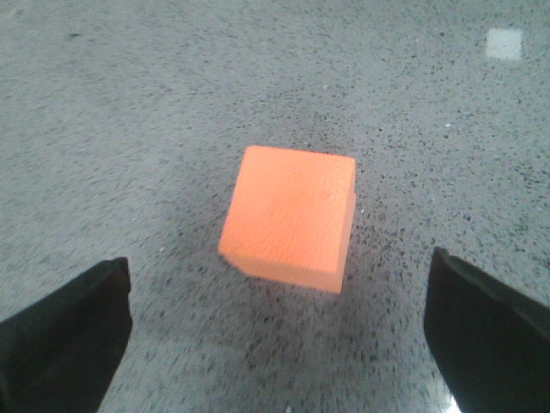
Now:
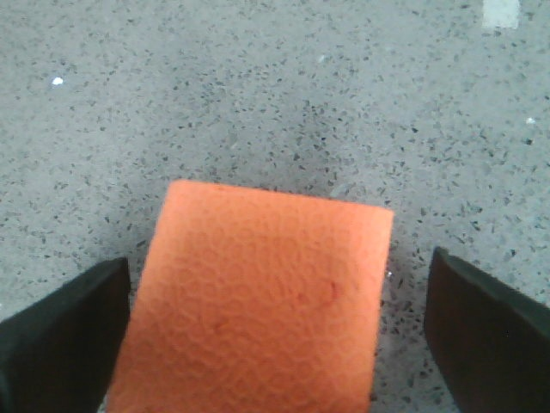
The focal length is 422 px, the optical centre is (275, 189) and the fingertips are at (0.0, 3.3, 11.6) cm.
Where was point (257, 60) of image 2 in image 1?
[285, 87]
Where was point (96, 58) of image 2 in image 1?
[184, 84]
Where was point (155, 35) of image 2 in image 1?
[222, 71]
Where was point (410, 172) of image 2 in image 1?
[376, 154]
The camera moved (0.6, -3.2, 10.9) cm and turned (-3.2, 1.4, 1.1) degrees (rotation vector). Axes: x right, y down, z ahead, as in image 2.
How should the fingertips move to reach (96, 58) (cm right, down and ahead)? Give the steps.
Match in image 1: (184, 84)
Lens distortion: small
Corrected for the turn = (184, 84) rotated by (3.2, -1.4, -1.1) degrees = (169, 60)
Parallax in x = 169 - 96 = 73 px
Pixels from centre = 169 - 275 = -106 px
Depth = (focal length * move right - pixels from centre * move ahead) / parallax = (422 * 0.6 - (-106) * 10.9) / 73 = (253.2 - (-1155.4)) / 73 = 1408.6 / 73 = 19.3 cm
Right of the camera = (x - centre x) * depth / focal length = (96 - 275) * 19.3 / 422 = -8.2 cm
Down from the camera = (y - centre y) * depth / focal length = (58 - 189) * 19.3 / 422 = -6.0 cm
Offset = (right, down, depth) - fingertips = (-8.2, -6.0, 19.3) - (0.0, 3.3, 11.6) = (-8.2, -9.3, 7.7) cm
Between the fingers? no
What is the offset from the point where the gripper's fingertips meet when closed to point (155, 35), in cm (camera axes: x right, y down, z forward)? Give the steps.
Match in image 1: (222, 71)
Lens distortion: small
Corrected for the turn = (222, 71) rotated by (3.2, -1.4, -1.1) degrees = (208, 46)
Parallax in x = 208 - 155 = 53 px
Pixels from centre = 208 - 275 = -67 px
Depth = (focal length * move right - pixels from centre * move ahead) / parallax = (422 * 0.6 - (-67) * 10.9) / 53 = (253.2 - (-730.3)) / 53 = 983.5 / 53 = 18.6 cm
Right of the camera = (x - centre x) * depth / focal length = (155 - 275) * 18.6 / 422 = -5.3 cm
Down from the camera = (y - centre y) * depth / focal length = (35 - 189) * 18.6 / 422 = -6.8 cm
Offset = (right, down, depth) - fingertips = (-5.3, -6.8, 18.6) - (0.0, 3.3, 11.6) = (-5.3, -10.1, 7.0) cm
Between the fingers? no
